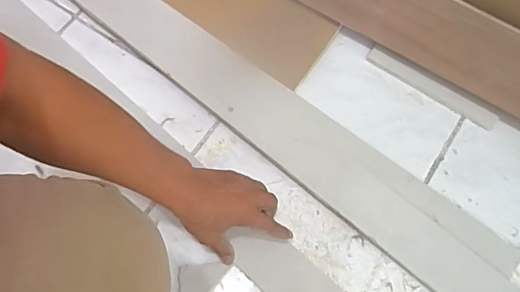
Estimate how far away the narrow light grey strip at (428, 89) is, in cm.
70.2
